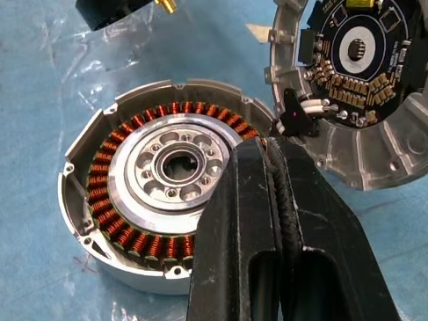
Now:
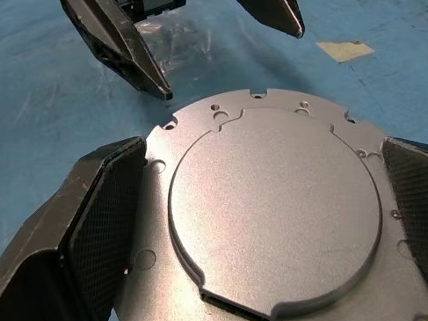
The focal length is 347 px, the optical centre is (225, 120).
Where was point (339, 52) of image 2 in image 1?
[262, 34]
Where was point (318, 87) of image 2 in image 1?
[240, 62]
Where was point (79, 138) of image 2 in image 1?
[21, 91]
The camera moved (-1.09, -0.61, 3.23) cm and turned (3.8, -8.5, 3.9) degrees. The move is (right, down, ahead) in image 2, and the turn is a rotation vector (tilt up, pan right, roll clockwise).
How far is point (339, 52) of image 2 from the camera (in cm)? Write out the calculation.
Same point in image 1: (262, 34)
Lens distortion: small
Corrected for the turn = (262, 34) rotated by (-3.8, 8.5, -3.9) degrees = (309, 52)
Shift in x = 309 - 339 = -30 px
Pixels from centre = 309 - 225 = 84 px
Depth = (focal length · move right - pixels from centre · move ahead) / shift = (347 · (-1.09) - 84 · 3.23) / (-30) = (-378.23 - 271.32) / (-30) = -649.55 / (-30) = 21.7 cm
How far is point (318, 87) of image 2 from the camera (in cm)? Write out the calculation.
Same point in image 1: (240, 62)
Lens distortion: small
Corrected for the turn = (240, 62) rotated by (-3.8, 8.5, -3.9) degrees = (289, 82)
Shift in x = 289 - 318 = -29 px
Pixels from centre = 289 - 225 = 64 px
Depth = (focal length · move right - pixels from centre · move ahead) / shift = (347 · (-1.09) - 64 · 3.23) / (-29) = (-378.23 - 206.72) / (-29) = -584.95 / (-29) = 20.2 cm
